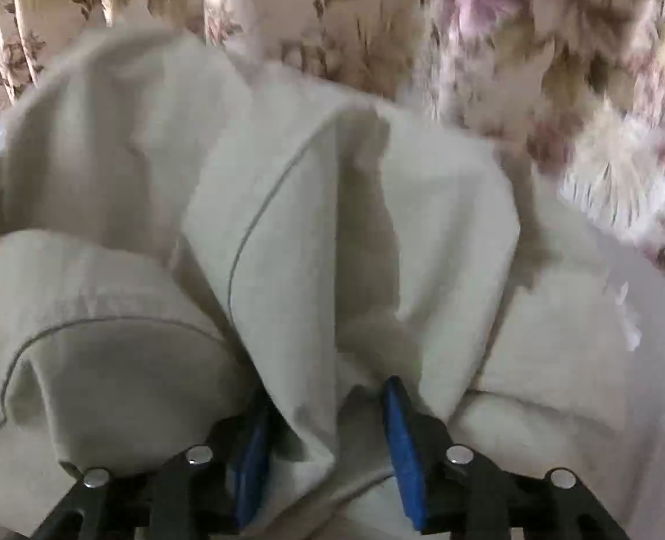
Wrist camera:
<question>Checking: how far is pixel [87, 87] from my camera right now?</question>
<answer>~12.1 centimeters</answer>
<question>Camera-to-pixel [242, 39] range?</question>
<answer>~30.9 centimeters</answer>
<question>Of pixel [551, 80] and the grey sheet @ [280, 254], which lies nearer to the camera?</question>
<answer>the grey sheet @ [280, 254]</answer>
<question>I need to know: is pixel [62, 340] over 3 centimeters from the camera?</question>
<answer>yep</answer>
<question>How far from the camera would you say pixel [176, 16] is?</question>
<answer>~37.5 centimeters</answer>
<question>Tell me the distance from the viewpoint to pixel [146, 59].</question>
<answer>~14.1 centimeters</answer>
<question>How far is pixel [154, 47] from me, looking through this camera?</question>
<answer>~14.4 centimeters</answer>
